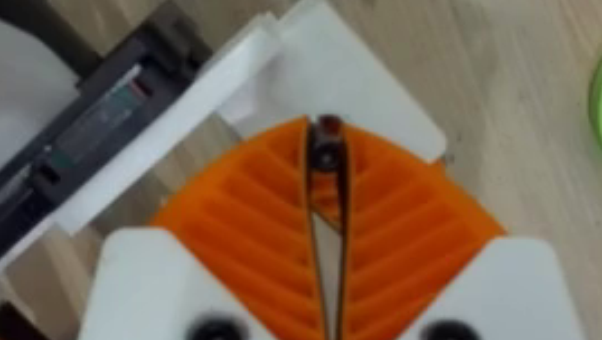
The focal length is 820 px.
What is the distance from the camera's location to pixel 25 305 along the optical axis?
434 mm

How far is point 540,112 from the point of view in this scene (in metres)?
0.384

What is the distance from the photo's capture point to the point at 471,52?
37.7 centimetres

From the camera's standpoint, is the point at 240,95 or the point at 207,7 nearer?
the point at 240,95

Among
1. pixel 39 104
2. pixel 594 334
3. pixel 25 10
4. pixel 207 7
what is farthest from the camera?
pixel 594 334

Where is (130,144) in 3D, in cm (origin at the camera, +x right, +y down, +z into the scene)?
(-4.1, -0.6, 19.9)

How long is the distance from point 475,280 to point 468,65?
0.264 m

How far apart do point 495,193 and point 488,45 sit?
0.241ft

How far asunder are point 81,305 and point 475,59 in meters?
0.237

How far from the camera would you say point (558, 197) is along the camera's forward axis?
0.399m

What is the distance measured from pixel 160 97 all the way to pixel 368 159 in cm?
6.0

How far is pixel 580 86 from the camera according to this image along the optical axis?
14.93 inches

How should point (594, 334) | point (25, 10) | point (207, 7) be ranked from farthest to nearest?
1. point (594, 334)
2. point (207, 7)
3. point (25, 10)

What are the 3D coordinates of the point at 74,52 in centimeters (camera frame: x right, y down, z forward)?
(-6.0, -3.1, 21.6)

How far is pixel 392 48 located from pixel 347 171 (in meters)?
0.225

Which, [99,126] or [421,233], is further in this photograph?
[99,126]

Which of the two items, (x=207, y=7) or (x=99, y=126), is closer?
(x=99, y=126)

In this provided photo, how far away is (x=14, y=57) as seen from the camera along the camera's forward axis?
184mm

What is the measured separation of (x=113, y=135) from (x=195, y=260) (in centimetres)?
7.3

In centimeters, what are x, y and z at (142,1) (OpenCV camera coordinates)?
(-7.3, -7.8, 37.6)

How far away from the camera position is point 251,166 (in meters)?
0.162

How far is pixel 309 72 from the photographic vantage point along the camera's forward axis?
210 millimetres

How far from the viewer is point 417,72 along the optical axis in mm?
381
